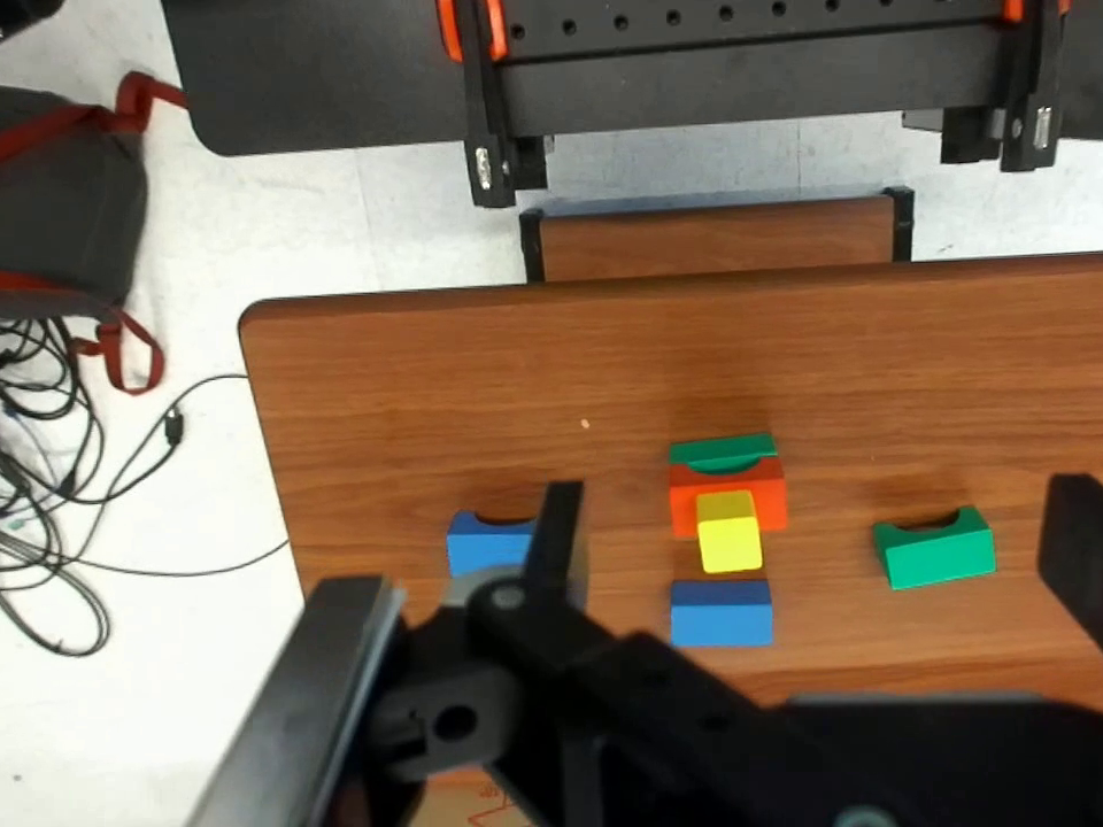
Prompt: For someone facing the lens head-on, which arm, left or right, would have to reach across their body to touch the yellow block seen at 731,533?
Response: Right

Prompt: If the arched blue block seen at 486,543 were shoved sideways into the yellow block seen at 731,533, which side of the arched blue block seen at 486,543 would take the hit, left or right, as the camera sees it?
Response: Right

